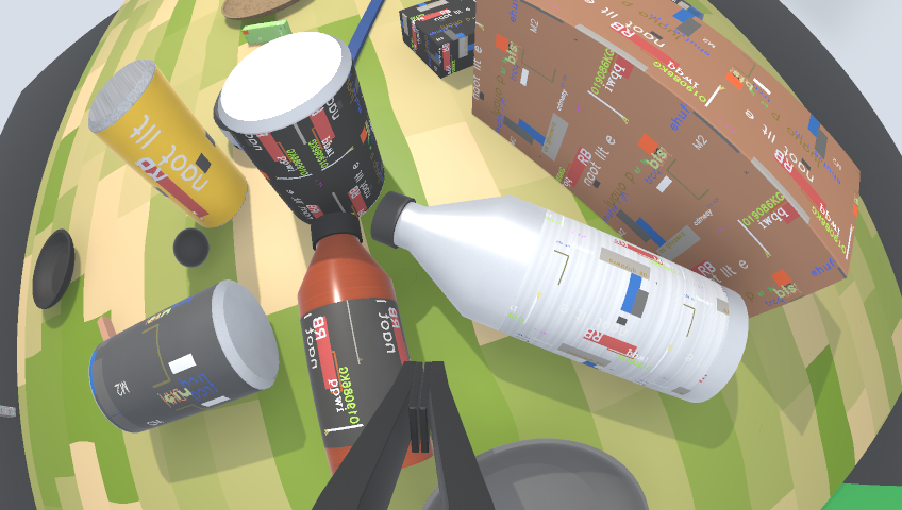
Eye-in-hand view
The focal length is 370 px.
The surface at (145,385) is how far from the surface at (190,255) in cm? about 10.0 centimetres
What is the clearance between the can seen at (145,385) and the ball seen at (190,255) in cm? about 4.0 centimetres
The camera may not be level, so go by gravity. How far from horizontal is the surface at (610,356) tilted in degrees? about 63 deg
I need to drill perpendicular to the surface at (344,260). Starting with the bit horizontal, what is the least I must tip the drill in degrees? about 57 deg
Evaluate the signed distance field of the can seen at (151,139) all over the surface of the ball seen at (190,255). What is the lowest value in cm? about 0.6 centimetres
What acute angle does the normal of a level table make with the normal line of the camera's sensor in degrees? about 21 deg
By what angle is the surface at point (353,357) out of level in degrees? about 10 deg
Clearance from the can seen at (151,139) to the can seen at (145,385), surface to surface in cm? about 6.6 centimetres
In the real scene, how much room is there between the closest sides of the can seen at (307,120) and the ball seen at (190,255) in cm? about 6.8 centimetres
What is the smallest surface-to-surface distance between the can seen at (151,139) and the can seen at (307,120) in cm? about 3.6 centimetres
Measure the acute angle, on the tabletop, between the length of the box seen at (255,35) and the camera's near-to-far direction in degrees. about 80 deg
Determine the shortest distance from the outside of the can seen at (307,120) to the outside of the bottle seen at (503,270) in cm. about 2.3 centimetres
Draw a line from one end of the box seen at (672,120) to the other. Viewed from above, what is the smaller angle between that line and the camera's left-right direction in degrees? about 46 deg
